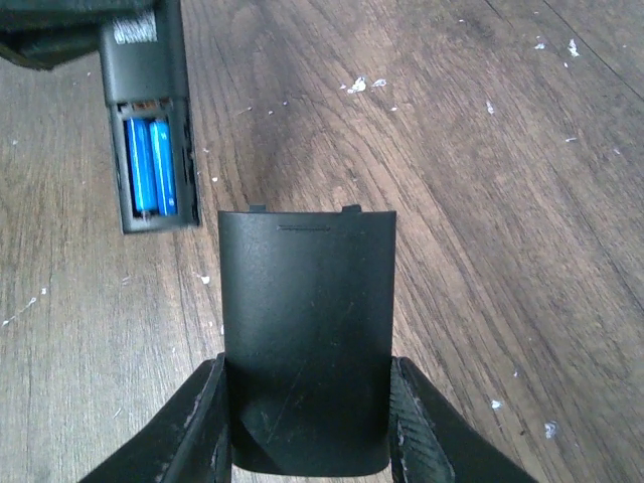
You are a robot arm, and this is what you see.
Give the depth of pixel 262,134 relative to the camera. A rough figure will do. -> It's roughly 27 cm from the lens.
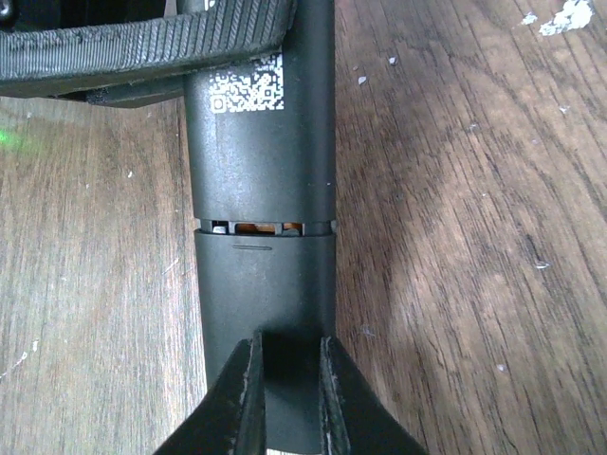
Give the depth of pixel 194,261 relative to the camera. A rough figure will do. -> It's roughly 14 cm from the lens.
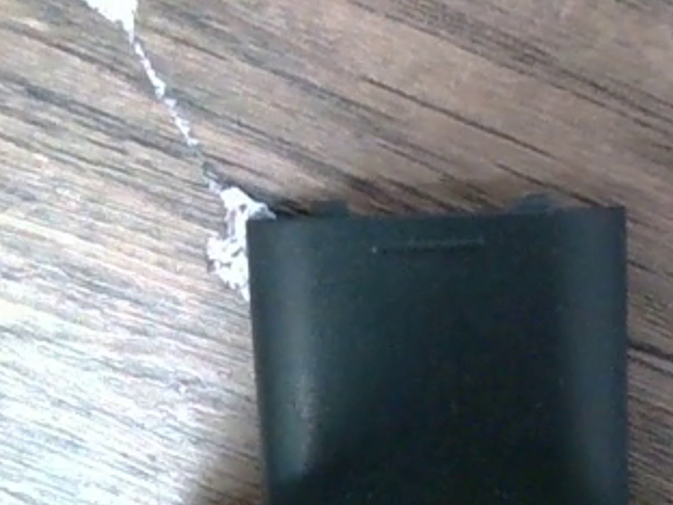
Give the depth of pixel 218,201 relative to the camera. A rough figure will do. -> It's roughly 9 cm from the lens.
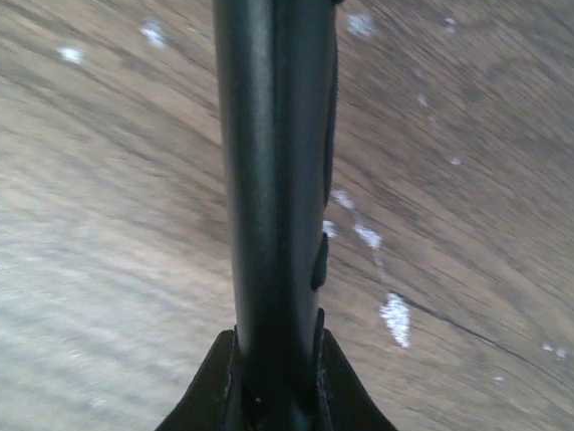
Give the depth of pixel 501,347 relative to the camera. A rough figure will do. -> It's roughly 16 cm from the lens.
